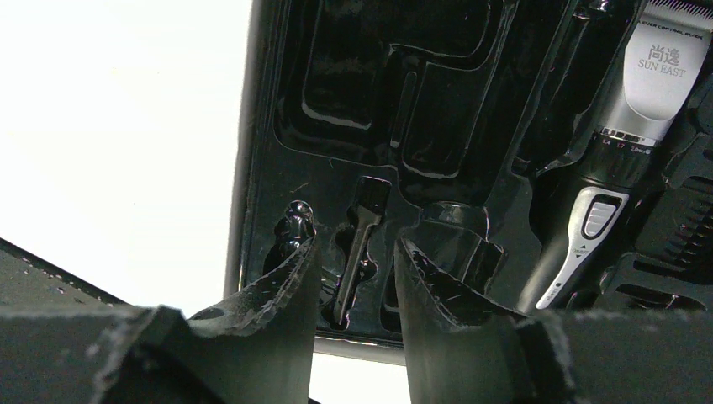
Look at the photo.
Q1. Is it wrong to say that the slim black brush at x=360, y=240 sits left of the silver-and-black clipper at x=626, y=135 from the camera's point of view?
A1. No.

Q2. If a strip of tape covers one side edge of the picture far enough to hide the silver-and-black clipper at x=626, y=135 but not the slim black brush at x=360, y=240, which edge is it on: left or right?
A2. Right.

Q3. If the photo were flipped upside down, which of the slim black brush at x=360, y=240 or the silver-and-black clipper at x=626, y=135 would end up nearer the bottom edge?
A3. The silver-and-black clipper.

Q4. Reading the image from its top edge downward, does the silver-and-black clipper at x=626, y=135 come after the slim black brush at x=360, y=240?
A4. No.

